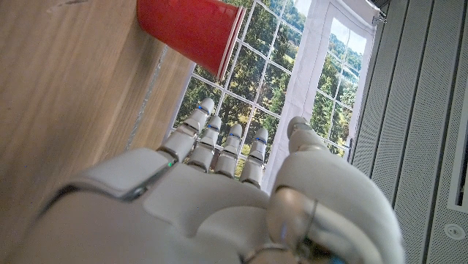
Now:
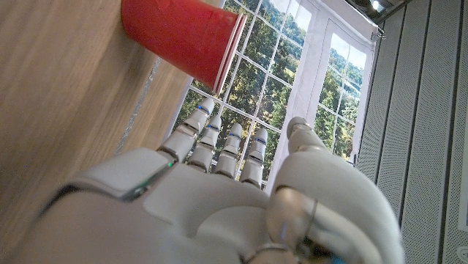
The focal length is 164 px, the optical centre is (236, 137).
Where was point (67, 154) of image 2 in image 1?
[97, 131]
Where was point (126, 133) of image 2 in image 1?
[139, 116]
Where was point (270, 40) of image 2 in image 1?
[270, 26]
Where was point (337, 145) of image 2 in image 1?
[334, 130]
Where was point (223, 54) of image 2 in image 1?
[224, 47]
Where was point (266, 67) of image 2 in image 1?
[266, 54]
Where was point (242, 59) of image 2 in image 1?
[242, 46]
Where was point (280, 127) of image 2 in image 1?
[279, 113]
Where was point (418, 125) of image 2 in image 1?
[416, 110]
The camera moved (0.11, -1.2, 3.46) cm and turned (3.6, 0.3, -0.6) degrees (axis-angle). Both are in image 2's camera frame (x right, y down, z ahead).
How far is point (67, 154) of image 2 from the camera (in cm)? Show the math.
Match in image 1: (97, 131)
Lens distortion: small
Corrected for the turn = (97, 131) rotated by (-3.6, -0.3, 0.6) degrees = (96, 140)
Shift in x = 96 − 67 = 29 px
Pixels from centre = 96 − 236 = -140 px
Depth = (focal length × move right − pixels from centre × move ahead) / shift = (164 × 0.11 − (-140) × 3.46) / 29 = (18.04 − (-484.4)) / 29 = 502.44 / 29 = 17.3 cm
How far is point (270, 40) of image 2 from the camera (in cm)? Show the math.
Match in image 1: (270, 26)
Lens distortion: small, but non-square pixels can throw off triangulation
Estimated depth ≈ 71.2 cm
